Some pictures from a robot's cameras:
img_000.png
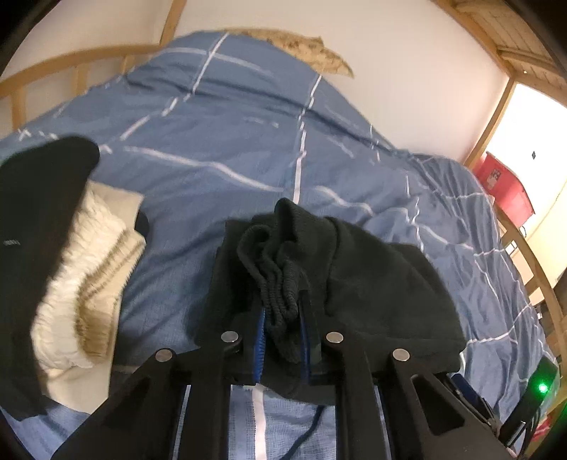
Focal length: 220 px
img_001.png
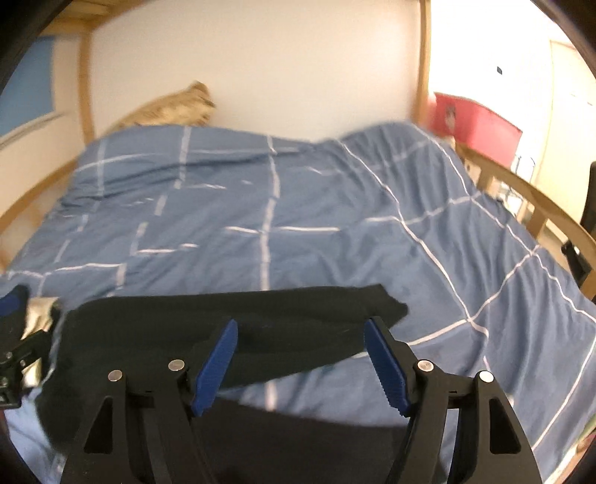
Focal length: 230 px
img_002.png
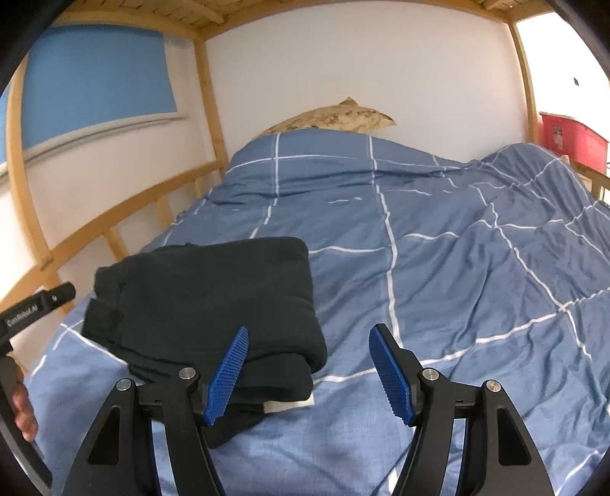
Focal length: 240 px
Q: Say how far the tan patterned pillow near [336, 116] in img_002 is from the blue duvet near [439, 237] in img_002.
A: Looks like 0.612 m.
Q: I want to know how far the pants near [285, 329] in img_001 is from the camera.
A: It's 0.285 m away.
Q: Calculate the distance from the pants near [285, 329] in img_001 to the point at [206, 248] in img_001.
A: Around 0.227 m, point to point.
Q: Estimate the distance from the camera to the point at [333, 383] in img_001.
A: Its depth is about 0.243 m.
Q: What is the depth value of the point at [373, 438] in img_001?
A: The camera is 0.166 m from the point at [373, 438] in img_001.
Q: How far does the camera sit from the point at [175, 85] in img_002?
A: I'd say 0.821 m.
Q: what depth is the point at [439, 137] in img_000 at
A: Roughly 0.876 m from the viewpoint.
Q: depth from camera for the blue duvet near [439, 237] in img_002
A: It's roughly 0.427 m from the lens.
